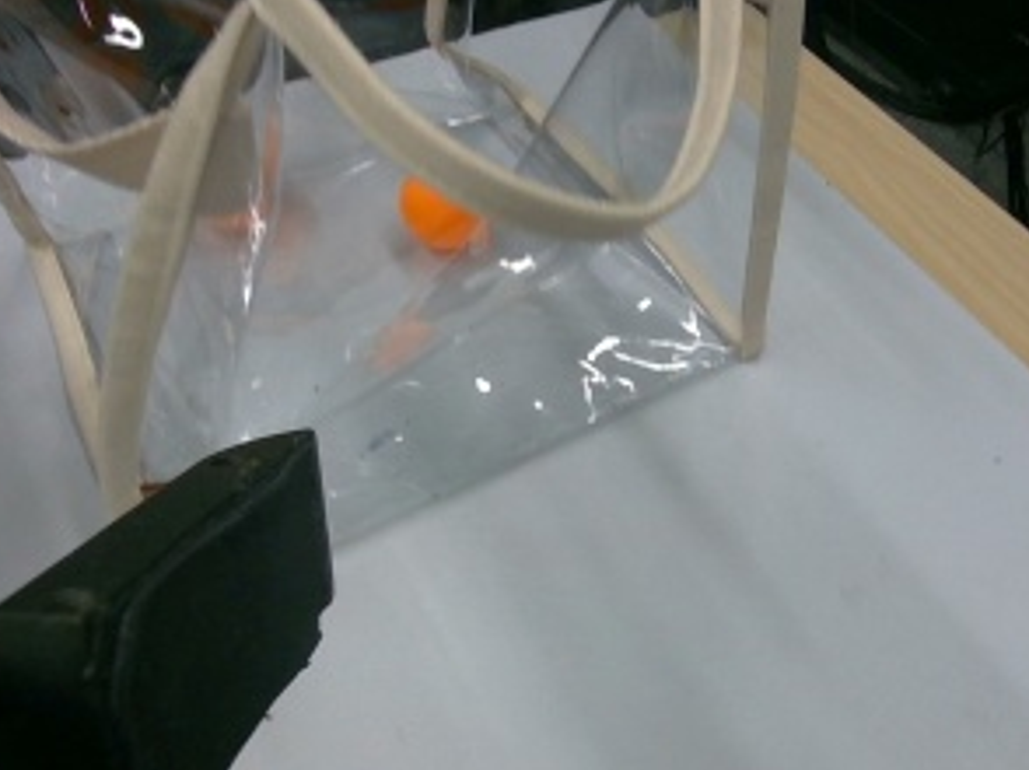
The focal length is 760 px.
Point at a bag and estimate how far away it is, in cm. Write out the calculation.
Location: (397, 232)
Edges: (33, 264), (771, 264)
Span in the image = 771 - 33 = 738 px
Physical span: about 31.8 cm
Depth = focal length * physical span / span in the image = 760 * 31.8 / 738 = 32.7 cm
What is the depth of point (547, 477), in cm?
29.4
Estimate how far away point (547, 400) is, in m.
0.314
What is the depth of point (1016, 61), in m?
1.427
